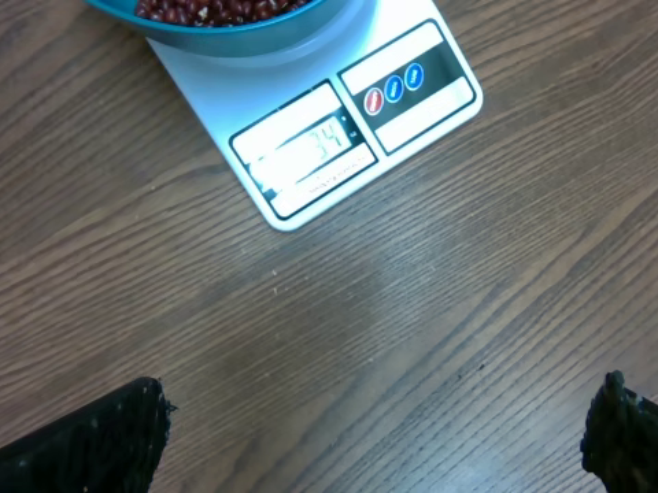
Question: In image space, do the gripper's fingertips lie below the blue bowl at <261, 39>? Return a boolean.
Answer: True.

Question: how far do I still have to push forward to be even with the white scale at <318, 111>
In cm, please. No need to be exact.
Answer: It's 19 cm.

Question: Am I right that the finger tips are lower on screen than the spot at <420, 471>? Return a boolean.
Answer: False.

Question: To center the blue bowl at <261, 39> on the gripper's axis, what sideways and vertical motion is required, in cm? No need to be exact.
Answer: Move the gripper 6 cm left and 7 cm up.

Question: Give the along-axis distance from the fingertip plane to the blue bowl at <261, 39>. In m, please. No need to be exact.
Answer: Close to 0.15 m.

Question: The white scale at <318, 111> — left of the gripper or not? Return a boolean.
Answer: True

